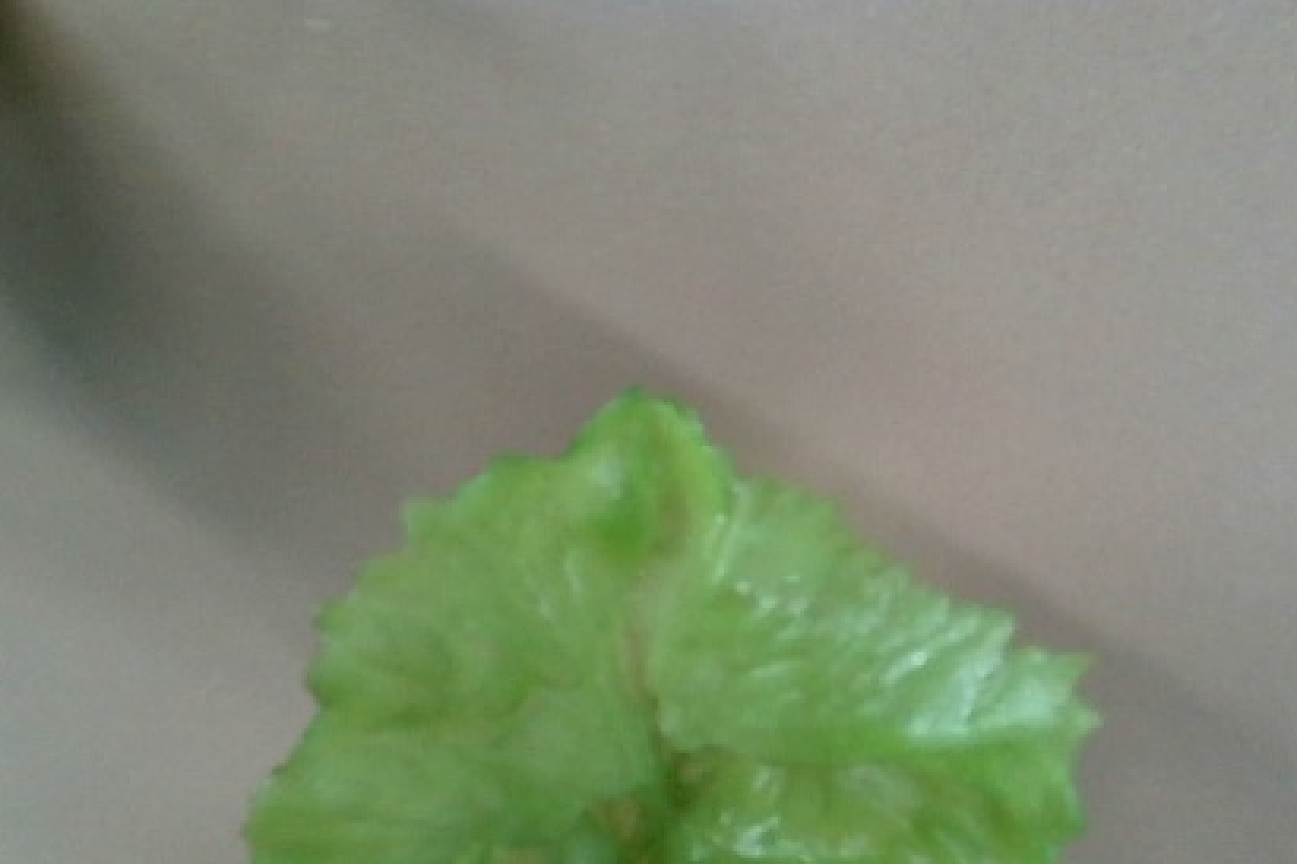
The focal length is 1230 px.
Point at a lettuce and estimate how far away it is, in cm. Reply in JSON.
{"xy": [631, 682], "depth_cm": 15.1}
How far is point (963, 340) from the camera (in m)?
0.19
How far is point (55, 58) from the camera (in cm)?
21.0
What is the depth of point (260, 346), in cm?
21.7
